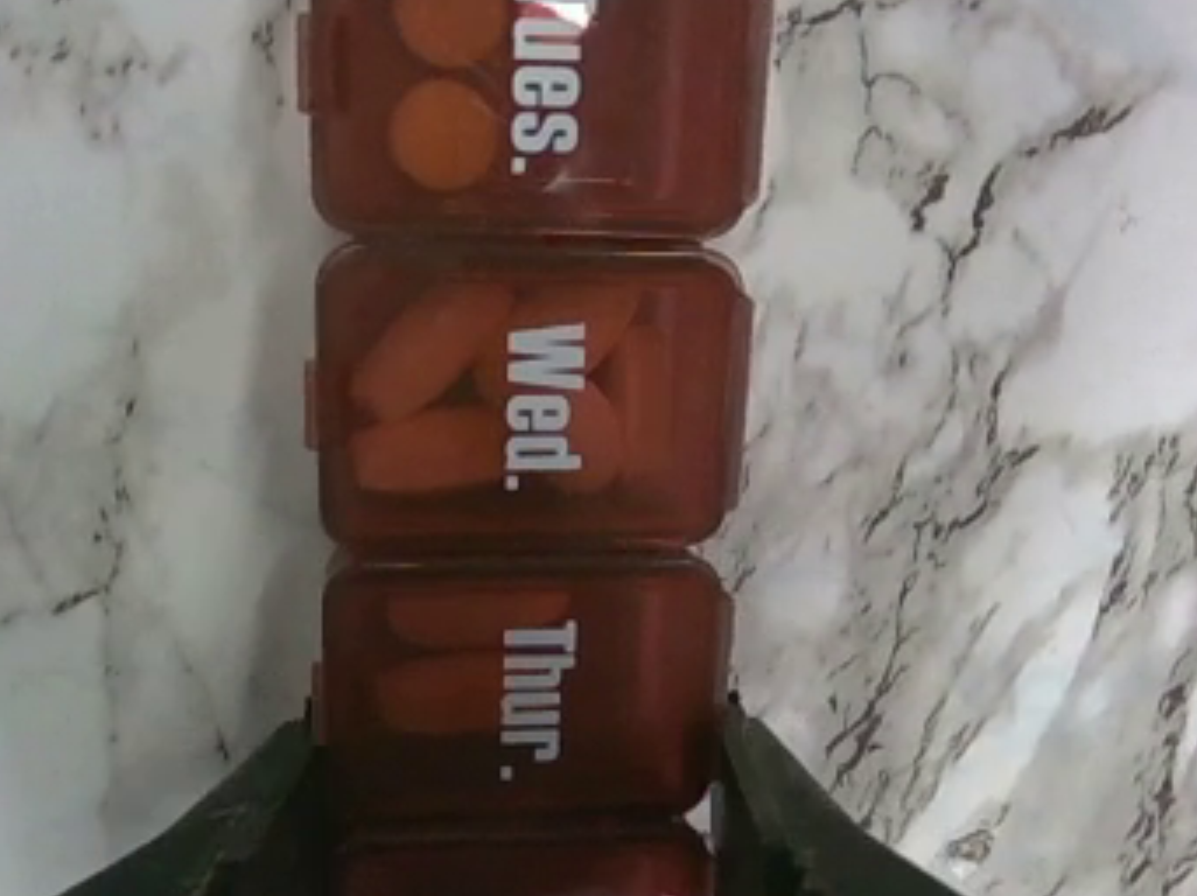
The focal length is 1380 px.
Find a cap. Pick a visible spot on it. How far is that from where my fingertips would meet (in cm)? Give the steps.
Where the fingertips would meet: pixel (523, 753), depth ≈ 14.9 cm
Cap: pixel (526, 64), depth ≈ 11.8 cm
Forward = object depth - fingertip depth = 11.8 - 14.9 = -3.1 cm
Right of the fingertips ≈ 0.1 cm
Down from the fingertips ≈ -6.3 cm
Straight-line distance = √(forward² + right² + down²) = √((-3.1)² + 0.1² + (-6.3)²) = 7.0 cm
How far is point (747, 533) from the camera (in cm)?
16.0
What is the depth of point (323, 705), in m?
0.133
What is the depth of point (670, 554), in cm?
13.6
